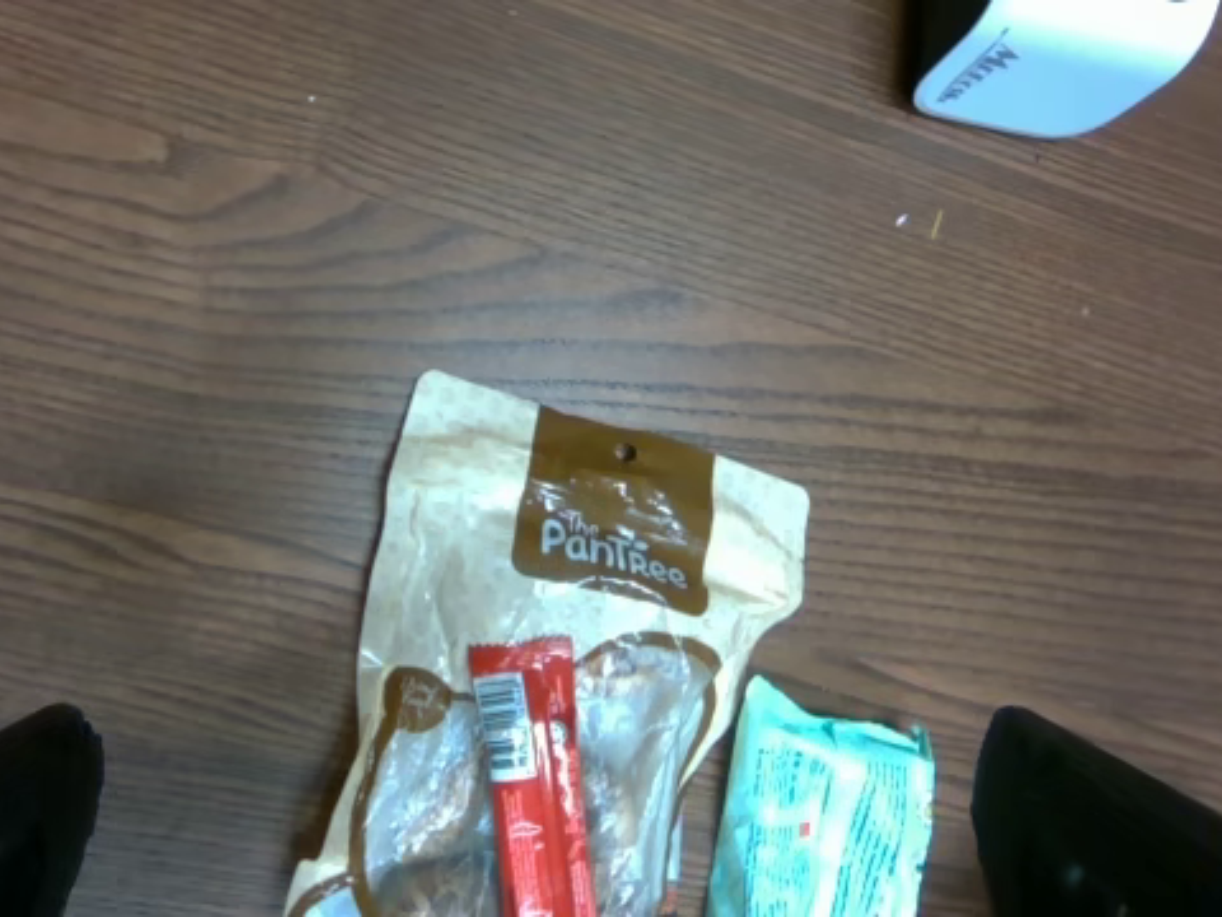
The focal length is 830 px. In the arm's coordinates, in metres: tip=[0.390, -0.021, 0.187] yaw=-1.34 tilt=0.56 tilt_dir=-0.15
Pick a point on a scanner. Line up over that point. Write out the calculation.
Scanner: at (1057, 59)
Spot straight below the gripper: (399, 598)
Offset right in the picture ≈ 0.228 m
Offset up in the picture ≈ 0.194 m
Picture right, in the arm's axes = (cos(yaw), sin(yaw)) = (cos(-1.34), sin(-1.34)) = (0.229, -0.973)
Picture up, in the arm's axes = (-sin(yaw), cos(yaw)) = (0.973, 0.229)
Move = offset right * picture right + offset up * picture up = 0.228 * (0.229, -0.973) + 0.194 * (0.973, 0.229) = (0.241, -0.177) m
Target = tip + move = (0.390, -0.021) + (0.241, -0.177) = (0.631, -0.198) m
Distance to move = sqrt(0.241^2 + (-0.177)^2) = 0.299 m
Lined up to begin with (within 0.02 m)? 0.299 >= 0.02, so no
